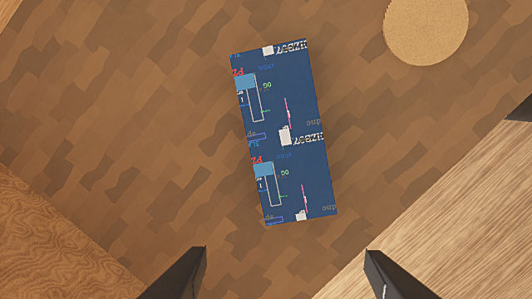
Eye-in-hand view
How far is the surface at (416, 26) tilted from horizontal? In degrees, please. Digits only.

0

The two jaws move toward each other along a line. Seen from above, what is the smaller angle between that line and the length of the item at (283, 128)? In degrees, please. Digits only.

77

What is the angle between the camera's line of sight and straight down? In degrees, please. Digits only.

10

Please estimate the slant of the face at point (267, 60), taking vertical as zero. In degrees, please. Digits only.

90

